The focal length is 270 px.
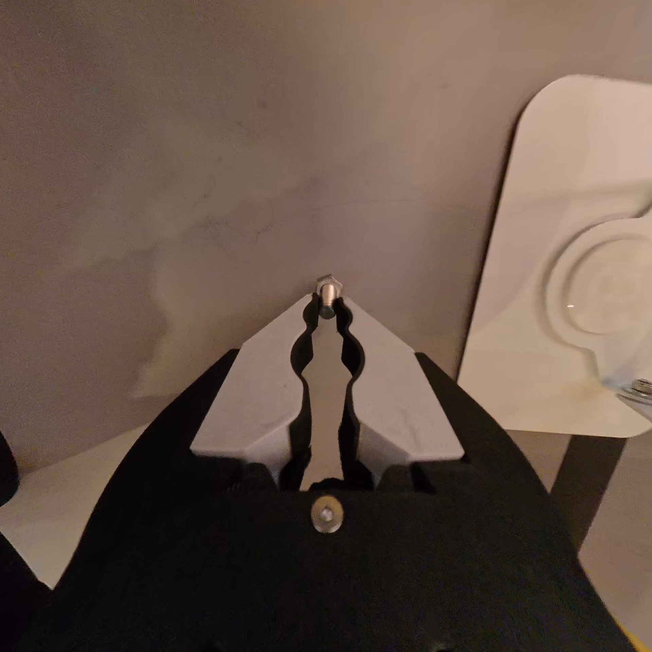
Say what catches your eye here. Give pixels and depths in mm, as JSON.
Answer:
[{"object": "grey table", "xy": [211, 159], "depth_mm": 164}, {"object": "small silver bolt", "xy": [328, 287], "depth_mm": 148}]

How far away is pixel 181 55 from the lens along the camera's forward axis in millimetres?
150

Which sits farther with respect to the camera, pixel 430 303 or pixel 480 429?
pixel 430 303

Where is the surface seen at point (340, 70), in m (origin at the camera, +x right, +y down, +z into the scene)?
(0.008, -0.144, 0.155)

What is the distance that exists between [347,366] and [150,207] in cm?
15.9

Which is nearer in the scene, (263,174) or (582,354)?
(263,174)

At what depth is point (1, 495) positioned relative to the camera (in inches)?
8.15

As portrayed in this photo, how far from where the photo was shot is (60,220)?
0.169 m

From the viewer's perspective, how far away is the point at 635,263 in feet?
0.573

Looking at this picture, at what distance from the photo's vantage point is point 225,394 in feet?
0.255

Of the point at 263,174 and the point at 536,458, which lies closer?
the point at 263,174

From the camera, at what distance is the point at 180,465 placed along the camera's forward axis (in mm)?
61

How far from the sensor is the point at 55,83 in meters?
0.152

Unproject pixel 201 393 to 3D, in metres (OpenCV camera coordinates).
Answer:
(-0.036, 0.019, 0.079)

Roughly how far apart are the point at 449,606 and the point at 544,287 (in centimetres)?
20.5

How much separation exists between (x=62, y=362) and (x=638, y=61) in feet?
1.333

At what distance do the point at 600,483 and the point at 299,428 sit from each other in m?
0.306

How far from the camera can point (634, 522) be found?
0.243 metres
